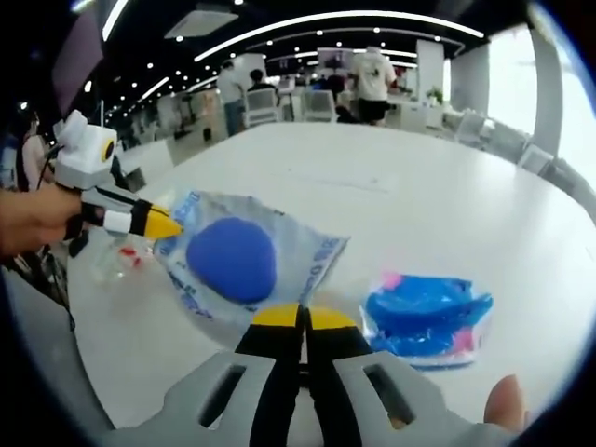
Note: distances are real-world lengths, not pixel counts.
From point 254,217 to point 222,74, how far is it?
382.0 cm

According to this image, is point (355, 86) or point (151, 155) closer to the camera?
point (151, 155)

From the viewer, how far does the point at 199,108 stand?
3987mm

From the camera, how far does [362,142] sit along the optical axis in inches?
23.66

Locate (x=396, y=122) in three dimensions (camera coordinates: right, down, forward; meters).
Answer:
(1.371, -1.419, 2.399)

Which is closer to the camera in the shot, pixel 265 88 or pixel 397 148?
pixel 397 148

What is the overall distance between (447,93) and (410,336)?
5849 millimetres

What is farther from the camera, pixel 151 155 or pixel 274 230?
pixel 151 155

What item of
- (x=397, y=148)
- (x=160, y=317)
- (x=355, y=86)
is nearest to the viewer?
(x=160, y=317)

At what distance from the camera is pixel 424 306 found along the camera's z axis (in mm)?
136

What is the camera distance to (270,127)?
3.131ft

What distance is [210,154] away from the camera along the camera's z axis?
0.680 m

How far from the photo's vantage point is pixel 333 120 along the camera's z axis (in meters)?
2.244

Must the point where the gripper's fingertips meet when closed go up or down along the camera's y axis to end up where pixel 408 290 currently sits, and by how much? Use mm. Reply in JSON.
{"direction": "down", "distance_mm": 21}

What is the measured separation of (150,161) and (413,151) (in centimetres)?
213.2

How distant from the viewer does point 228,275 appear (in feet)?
0.539

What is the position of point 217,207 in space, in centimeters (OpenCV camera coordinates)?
(-9.8, -1.4, 21.4)

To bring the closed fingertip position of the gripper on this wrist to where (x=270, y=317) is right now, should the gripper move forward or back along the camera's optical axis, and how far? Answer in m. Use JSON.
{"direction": "back", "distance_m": 0.035}

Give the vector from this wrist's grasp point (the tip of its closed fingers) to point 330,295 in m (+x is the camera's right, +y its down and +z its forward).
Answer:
(0.019, 0.026, 0.071)

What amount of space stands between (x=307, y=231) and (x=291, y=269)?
0.128ft

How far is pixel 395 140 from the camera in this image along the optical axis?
63.0 centimetres

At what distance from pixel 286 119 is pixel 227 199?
370.3 centimetres

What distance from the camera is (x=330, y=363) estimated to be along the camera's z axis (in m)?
0.056

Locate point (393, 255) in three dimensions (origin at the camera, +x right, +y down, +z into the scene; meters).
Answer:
(0.117, 0.046, 0.231)

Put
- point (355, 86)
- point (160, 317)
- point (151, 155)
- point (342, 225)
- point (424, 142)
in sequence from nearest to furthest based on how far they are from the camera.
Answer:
point (160, 317), point (342, 225), point (424, 142), point (151, 155), point (355, 86)

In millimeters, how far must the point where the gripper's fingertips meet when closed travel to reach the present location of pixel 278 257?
57

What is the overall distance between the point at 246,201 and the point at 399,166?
399 mm
